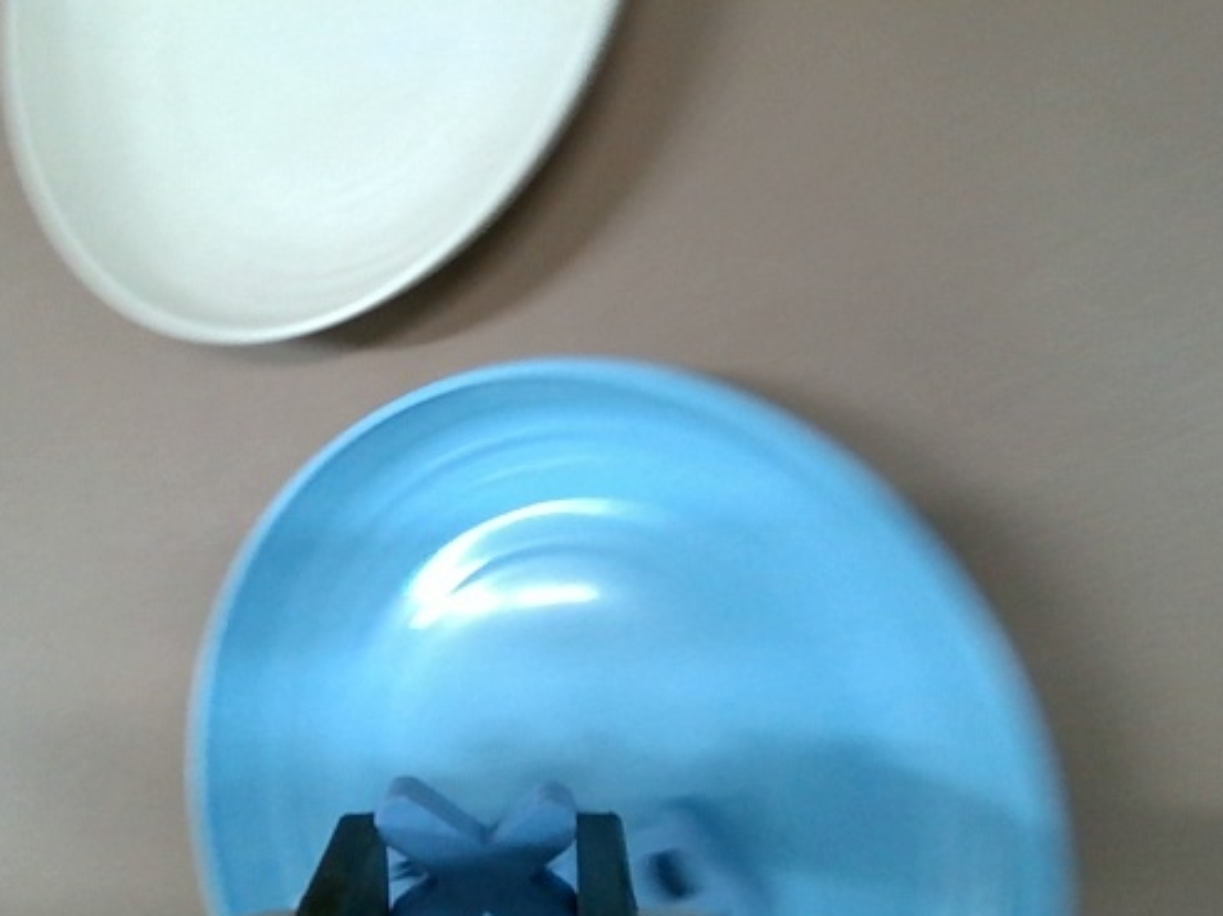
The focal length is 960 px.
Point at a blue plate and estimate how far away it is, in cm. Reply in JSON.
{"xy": [600, 578], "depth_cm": 21.5}
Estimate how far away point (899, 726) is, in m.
0.18
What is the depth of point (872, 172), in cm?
19.3
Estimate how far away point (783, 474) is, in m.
0.18
